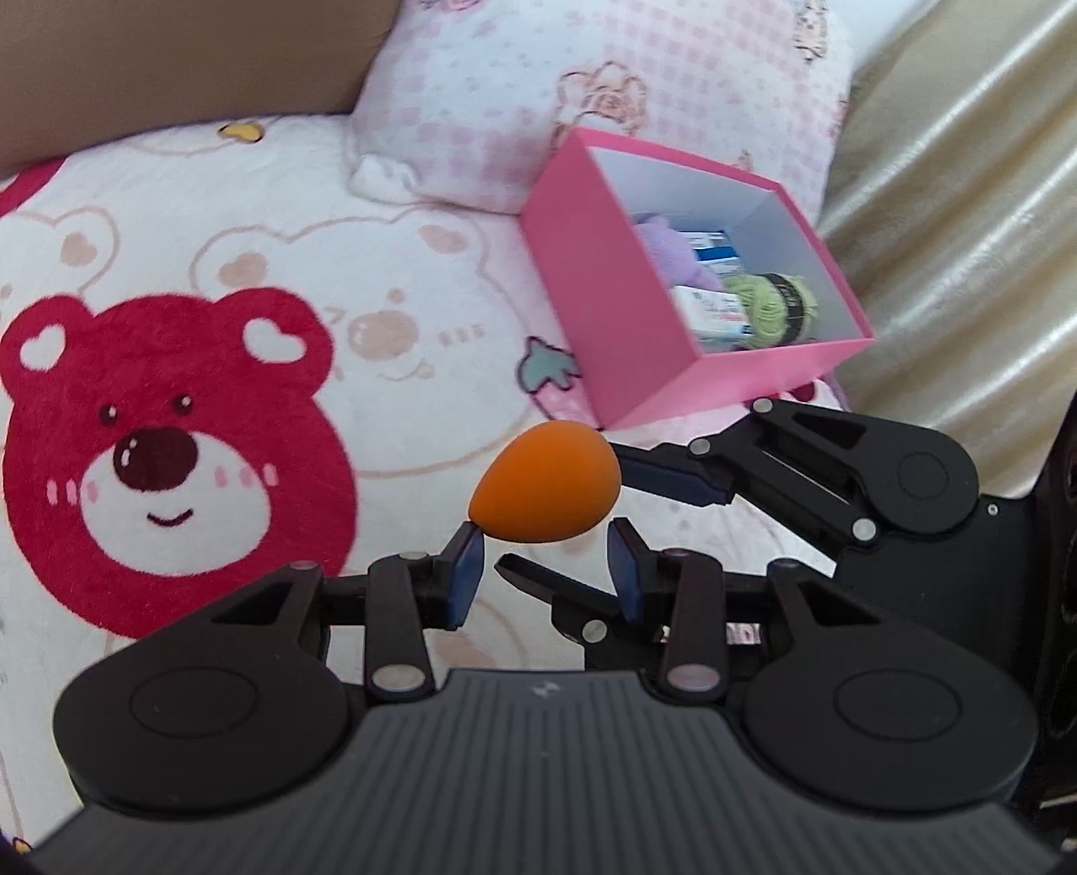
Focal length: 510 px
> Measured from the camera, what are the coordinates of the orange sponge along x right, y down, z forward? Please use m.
[0.002, 0.020, 0.145]
